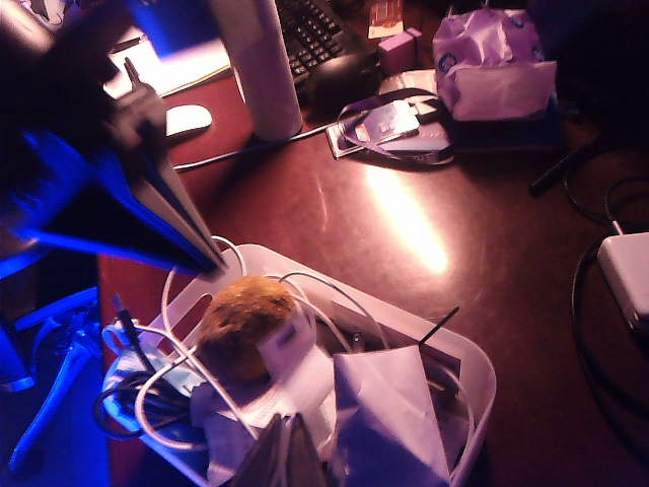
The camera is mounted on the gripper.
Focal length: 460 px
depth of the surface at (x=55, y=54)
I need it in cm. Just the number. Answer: 18.3
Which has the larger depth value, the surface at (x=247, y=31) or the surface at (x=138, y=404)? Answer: surface at (x=247, y=31)
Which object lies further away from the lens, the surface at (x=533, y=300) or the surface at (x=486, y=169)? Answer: surface at (x=486, y=169)
